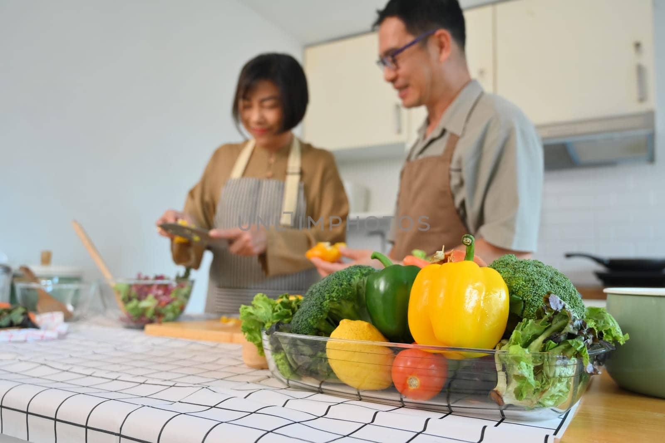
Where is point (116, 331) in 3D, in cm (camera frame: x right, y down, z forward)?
(-49, 25, 111)

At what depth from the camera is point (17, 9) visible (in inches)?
64.9

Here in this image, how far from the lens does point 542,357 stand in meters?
0.40

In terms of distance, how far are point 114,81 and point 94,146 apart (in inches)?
12.0

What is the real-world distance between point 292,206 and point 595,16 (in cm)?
177

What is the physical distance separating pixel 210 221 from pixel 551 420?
4.85 feet

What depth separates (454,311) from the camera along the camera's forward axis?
0.42 meters

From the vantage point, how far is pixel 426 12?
123 centimetres

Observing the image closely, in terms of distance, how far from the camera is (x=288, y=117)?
61.9 inches

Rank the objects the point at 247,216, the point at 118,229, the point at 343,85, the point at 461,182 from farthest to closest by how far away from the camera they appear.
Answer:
1. the point at 343,85
2. the point at 118,229
3. the point at 247,216
4. the point at 461,182

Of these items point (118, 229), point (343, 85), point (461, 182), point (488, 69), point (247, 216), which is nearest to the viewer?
point (461, 182)

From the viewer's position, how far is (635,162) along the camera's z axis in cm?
248

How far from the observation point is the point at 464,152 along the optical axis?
3.67 ft

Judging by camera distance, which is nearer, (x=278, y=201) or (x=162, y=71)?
(x=278, y=201)

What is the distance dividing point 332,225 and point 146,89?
118 cm

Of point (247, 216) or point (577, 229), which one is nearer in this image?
point (247, 216)

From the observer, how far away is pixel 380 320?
20.0 inches

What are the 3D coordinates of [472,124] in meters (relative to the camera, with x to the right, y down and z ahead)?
(0.33, -0.23, 1.14)

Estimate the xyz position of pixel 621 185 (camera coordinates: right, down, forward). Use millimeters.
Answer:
(1493, -187, 2510)

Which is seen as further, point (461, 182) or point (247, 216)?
point (247, 216)

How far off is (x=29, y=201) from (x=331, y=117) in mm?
1781

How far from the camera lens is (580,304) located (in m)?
0.47

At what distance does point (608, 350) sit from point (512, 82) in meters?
2.21
